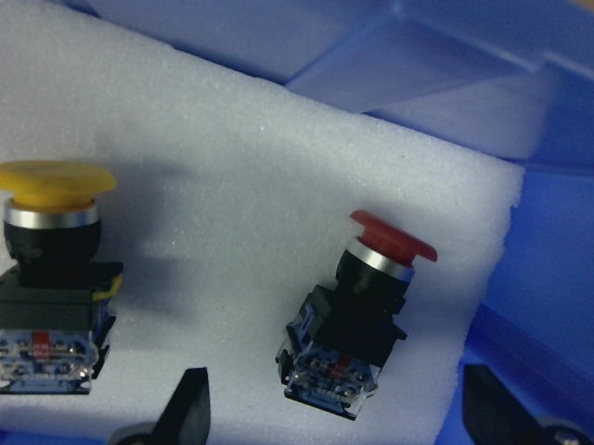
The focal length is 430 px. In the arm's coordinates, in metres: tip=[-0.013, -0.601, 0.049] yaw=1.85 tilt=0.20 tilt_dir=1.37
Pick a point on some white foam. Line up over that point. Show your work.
White foam: pixel (242, 173)
Spot straight below the gripper: (325, 362)
Offset right in the picture ~ -0.029 m
Offset up in the picture ~ 0.074 m
Picture right, in the arm's axes = (cos(yaw), sin(yaw)) = (cos(1.85), sin(1.85)) = (-0.276, 0.961)
Picture up, in the arm's axes = (-sin(yaw), cos(yaw)) = (-0.961, -0.276)
Move = offset right * picture right + offset up * picture up = -0.029 * (-0.276, 0.961) + 0.074 * (-0.961, -0.276) = (-0.063, -0.048) m
New position = tip + move = (-0.013, -0.601) + (-0.063, -0.048) = (-0.076, -0.649) m
Distance to move = sqrt((-0.063)**2 + (-0.048)**2) = 0.079 m
Lined up before the move (within 0.02 m)? 0.079 >= 0.02, so no
